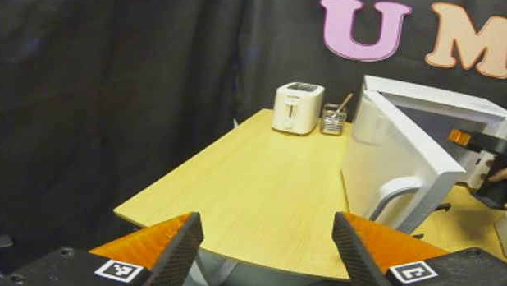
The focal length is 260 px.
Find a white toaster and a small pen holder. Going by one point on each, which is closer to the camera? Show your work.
White toaster: pixel (298, 98), depth ~ 74.2 cm
Small pen holder: pixel (334, 118), depth ~ 84.3 cm
Comparison: 74.2 < 84.3
Answer: white toaster
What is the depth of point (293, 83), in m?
0.931
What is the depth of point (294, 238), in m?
0.379
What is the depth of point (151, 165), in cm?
75.8
